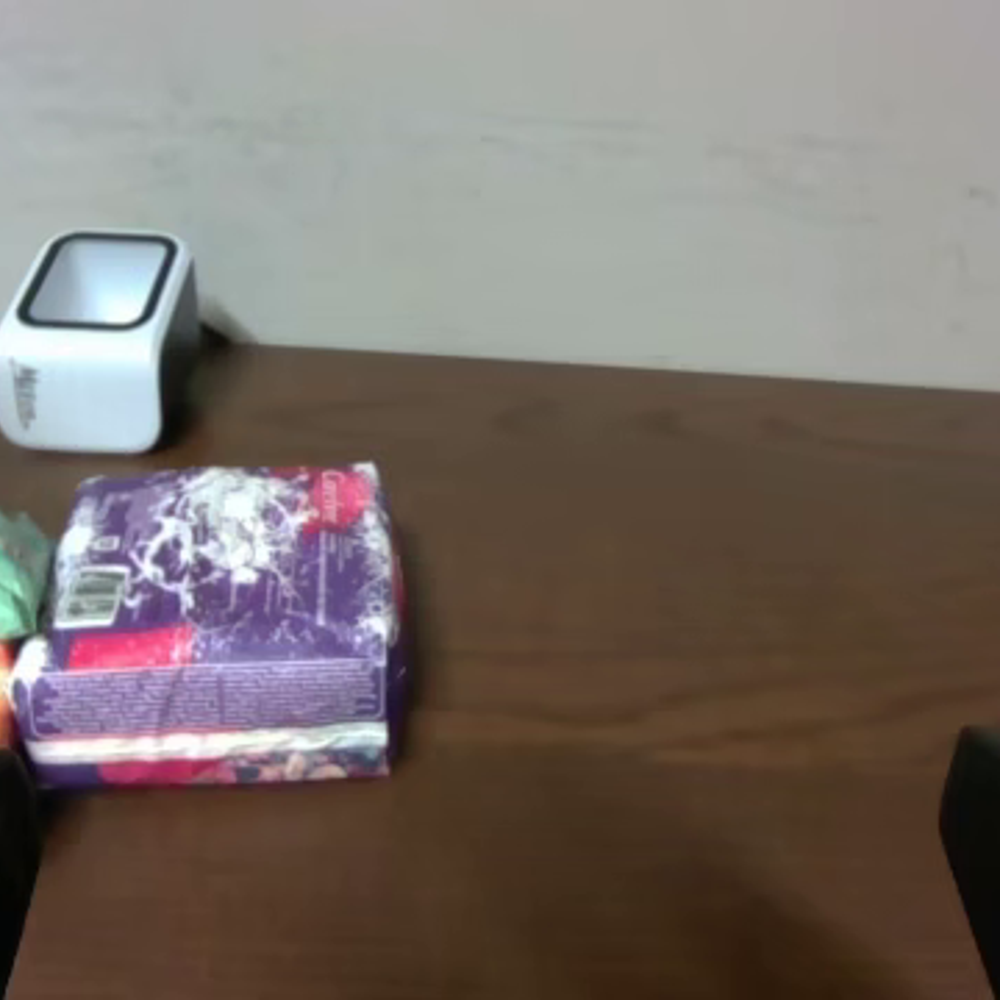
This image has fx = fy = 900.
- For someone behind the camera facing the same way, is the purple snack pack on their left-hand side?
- Yes.
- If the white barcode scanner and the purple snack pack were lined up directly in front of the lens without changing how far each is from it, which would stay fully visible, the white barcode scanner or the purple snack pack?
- The purple snack pack.
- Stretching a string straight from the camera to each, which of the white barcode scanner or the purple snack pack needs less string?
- The purple snack pack.
